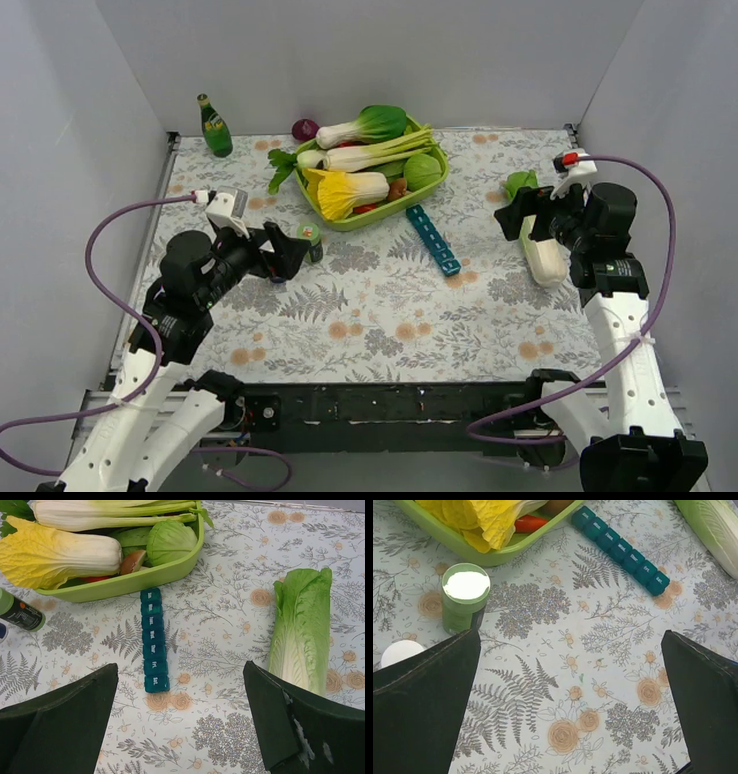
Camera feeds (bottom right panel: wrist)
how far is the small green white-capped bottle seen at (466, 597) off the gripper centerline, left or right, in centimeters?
10.9 centimeters left.
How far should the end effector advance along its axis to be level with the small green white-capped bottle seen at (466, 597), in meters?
Approx. 0.123 meters.
